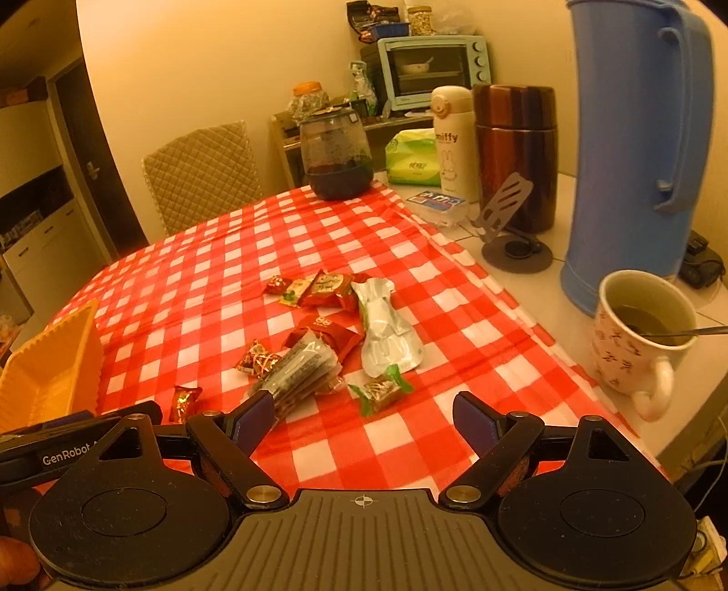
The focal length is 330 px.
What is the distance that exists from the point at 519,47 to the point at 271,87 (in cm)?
101.5

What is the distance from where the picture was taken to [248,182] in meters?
1.193

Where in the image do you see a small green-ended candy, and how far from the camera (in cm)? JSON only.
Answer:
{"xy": [381, 391], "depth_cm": 25.0}

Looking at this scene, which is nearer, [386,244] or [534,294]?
[534,294]

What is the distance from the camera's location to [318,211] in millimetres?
588

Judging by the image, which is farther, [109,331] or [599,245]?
[109,331]

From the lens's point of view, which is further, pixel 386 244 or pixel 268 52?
pixel 268 52

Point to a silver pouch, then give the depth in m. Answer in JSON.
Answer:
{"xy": [387, 332], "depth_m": 0.287}

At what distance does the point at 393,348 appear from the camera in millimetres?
274

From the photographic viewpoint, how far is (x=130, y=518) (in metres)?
0.041

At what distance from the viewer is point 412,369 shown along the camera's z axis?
27.5 centimetres

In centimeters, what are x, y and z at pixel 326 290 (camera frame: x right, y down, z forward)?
(-3.7, -2.4, 34.6)

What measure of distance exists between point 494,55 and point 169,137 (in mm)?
1412

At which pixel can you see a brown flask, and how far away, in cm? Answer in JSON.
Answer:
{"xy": [517, 150], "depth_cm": 35.5}

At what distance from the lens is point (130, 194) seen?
1256 mm

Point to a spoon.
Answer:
(685,333)

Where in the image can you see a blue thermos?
[637,150]

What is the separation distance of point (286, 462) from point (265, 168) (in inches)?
55.96

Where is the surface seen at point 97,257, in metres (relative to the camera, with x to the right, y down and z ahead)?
(-2.566, -0.549, 2.515)

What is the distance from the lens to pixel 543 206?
389mm

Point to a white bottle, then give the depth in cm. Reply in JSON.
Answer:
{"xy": [451, 141], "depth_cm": 45.4}

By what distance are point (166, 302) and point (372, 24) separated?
4.601ft

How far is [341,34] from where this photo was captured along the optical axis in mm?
1107
